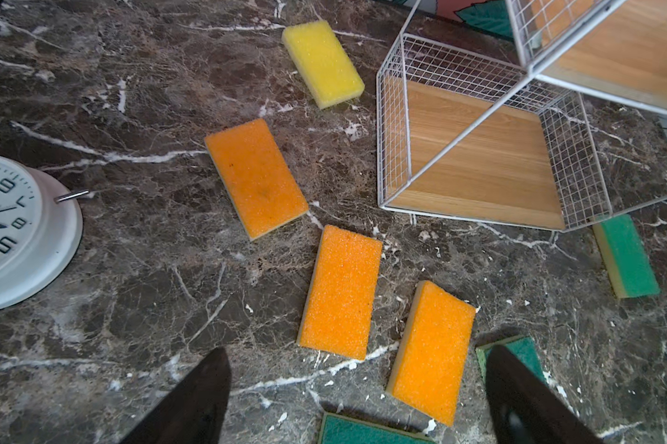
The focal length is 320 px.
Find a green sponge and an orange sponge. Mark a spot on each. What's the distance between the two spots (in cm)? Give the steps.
Green sponge: pixel (631, 274), depth ≈ 47.5 cm
Orange sponge: pixel (344, 280), depth ≈ 33.7 cm
Difference across the image ≈ 42.6 cm
Depth difference = 47.5 - 33.7 = 13.8 cm
Total distance = sqrt(difference across the image^2 + depth difference^2) = sqrt(42.6^2 + 13.8^2) = 44.8 cm
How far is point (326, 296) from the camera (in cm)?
32.5
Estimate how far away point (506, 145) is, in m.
0.50
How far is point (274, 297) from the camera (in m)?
0.33
